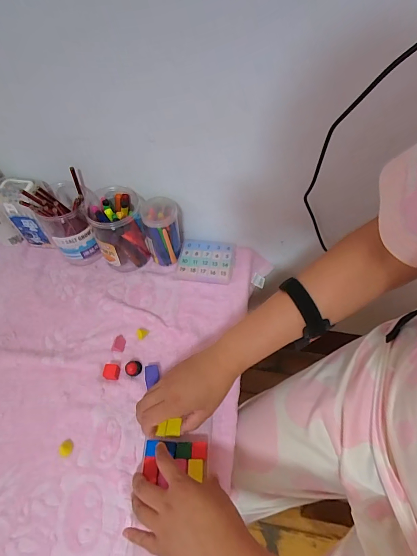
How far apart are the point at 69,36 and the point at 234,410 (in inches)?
21.50

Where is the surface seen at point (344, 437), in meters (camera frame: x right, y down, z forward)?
(0.178, 0.209, 0.430)

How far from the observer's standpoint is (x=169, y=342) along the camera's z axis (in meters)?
0.565

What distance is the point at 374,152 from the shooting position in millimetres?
472

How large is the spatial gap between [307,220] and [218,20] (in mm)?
392

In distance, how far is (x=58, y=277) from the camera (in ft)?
2.184

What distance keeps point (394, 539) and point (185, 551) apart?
0.237 m

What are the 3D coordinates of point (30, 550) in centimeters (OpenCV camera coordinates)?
(-22.8, 34.8, 42.2)

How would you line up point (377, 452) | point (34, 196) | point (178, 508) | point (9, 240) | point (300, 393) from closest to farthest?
point (178, 508) < point (377, 452) < point (300, 393) < point (34, 196) < point (9, 240)

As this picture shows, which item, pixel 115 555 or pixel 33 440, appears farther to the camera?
pixel 33 440

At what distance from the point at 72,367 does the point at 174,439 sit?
213mm

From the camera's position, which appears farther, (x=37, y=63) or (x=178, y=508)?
(x=37, y=63)

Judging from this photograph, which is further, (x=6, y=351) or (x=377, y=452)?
(x=6, y=351)

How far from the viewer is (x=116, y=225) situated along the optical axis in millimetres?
545

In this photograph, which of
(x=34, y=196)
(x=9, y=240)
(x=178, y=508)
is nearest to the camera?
(x=178, y=508)

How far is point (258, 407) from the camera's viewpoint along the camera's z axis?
0.517 meters

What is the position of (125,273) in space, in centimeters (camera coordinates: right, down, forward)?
(-17.4, -1.0, 66.5)

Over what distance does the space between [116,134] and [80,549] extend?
0.602 meters

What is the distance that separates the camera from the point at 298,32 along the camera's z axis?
0.330 m

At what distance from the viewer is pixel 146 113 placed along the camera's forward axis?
1.537 ft

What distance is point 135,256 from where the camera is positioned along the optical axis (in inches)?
25.85

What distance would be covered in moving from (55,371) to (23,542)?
0.218m

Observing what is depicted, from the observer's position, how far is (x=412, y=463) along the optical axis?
1.120ft
